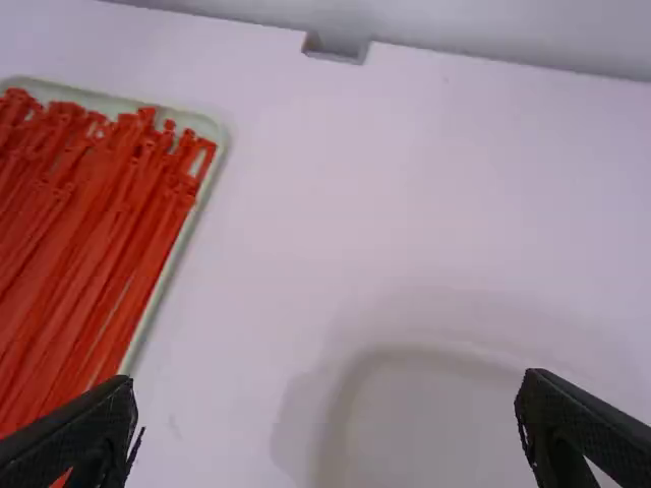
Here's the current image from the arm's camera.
Query: Should the jaws be shifted right to match up with the dish near (x=438, y=407)? Return a boolean.
Result: True
Query: What advance is still needed to bring the fingertips level with the dish near (x=438, y=407), in centimeters? Reply in plain English.
Result: Depth-wise, along the approach, the dish near (x=438, y=407) lies in front of the fingers by 12.7 cm.
